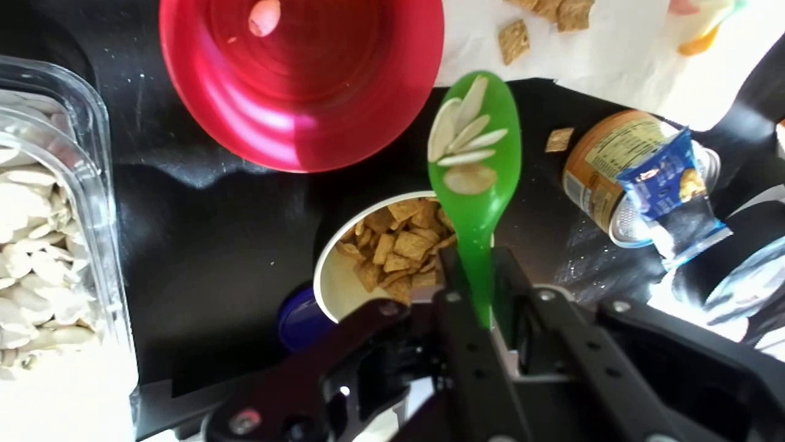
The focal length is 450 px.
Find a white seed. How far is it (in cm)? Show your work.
Pixel: (464, 158)
Edge pixels: (437, 163), (494, 153)
Apparent span = sqrt((494 - 437)^2 + (163 - 153)^2) = 58 px
Physical span ≈ 2.0 cm
Distance from the camera = focal length * physical span / apparent span = 450 * 2.0 / 58 = 15.5 cm
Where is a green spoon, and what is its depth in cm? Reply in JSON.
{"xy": [475, 131], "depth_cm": 15.3}
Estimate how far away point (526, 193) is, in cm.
36.2
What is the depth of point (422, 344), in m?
0.121
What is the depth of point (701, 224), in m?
0.324
